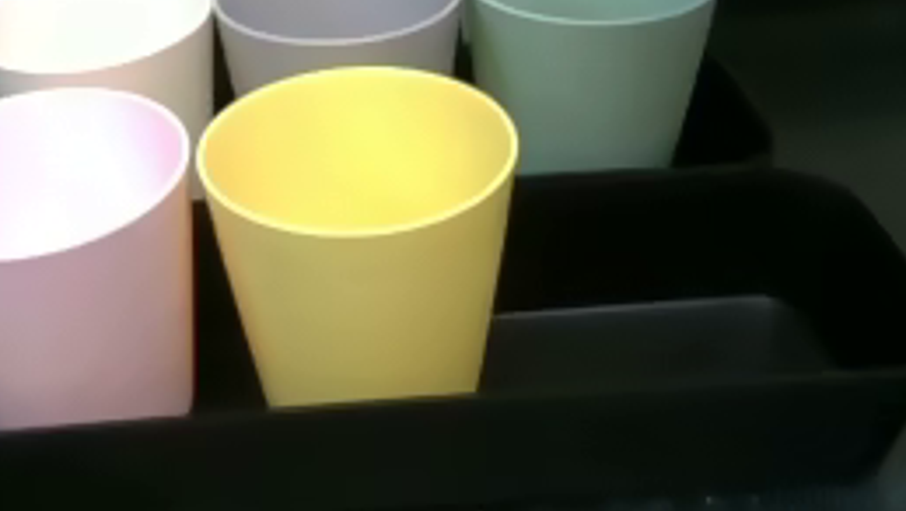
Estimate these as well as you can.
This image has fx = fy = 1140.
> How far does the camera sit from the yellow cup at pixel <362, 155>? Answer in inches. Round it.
12
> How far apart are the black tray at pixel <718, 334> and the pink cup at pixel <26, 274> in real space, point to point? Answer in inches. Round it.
8
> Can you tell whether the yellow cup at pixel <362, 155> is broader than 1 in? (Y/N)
Y
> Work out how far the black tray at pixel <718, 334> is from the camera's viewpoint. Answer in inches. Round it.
13
